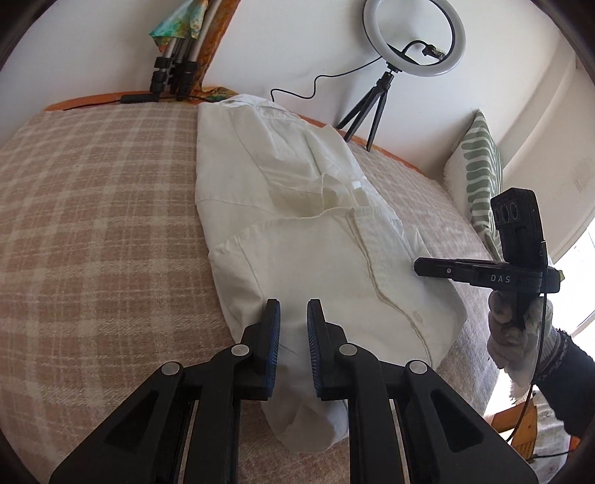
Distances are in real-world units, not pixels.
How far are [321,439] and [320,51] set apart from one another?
1.856 feet

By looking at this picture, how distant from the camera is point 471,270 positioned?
162 millimetres

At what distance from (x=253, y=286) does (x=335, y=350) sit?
6.1 cm

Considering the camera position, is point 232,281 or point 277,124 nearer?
point 232,281

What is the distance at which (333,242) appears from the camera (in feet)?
0.550

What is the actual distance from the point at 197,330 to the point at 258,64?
458 mm

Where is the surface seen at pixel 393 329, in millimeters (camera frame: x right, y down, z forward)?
(74, 60, 149)

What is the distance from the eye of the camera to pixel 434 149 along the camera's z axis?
730 mm

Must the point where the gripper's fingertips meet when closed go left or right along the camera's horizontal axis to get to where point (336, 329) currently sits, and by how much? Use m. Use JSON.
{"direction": "right", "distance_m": 0.019}

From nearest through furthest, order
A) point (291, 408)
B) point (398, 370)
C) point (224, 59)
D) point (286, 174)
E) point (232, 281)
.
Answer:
point (398, 370) < point (291, 408) < point (232, 281) < point (286, 174) < point (224, 59)

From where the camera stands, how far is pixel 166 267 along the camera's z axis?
122 mm

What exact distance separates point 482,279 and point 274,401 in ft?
0.639

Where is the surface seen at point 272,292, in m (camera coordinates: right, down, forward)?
(-0.012, 0.025, 0.127)

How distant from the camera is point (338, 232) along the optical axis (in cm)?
17.6

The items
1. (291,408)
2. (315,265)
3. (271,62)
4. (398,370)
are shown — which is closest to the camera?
(398,370)

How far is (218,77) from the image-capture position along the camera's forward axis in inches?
12.99

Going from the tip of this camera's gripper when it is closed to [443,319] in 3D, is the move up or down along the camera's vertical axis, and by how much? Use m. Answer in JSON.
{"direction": "down", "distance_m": 0.036}

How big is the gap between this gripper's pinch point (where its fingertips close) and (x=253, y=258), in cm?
3.7

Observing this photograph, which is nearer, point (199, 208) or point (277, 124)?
point (199, 208)

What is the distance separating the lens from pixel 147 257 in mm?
120

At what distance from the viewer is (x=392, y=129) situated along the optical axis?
1.940 ft

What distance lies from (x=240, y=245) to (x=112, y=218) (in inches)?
3.86

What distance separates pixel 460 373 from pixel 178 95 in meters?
0.536

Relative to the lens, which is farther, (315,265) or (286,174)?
(286,174)

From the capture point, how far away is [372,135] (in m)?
0.472

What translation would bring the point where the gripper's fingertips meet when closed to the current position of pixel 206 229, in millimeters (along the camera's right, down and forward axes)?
(-58, -46, 14)

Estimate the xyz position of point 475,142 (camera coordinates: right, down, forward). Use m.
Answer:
(0.740, -0.424, 0.630)
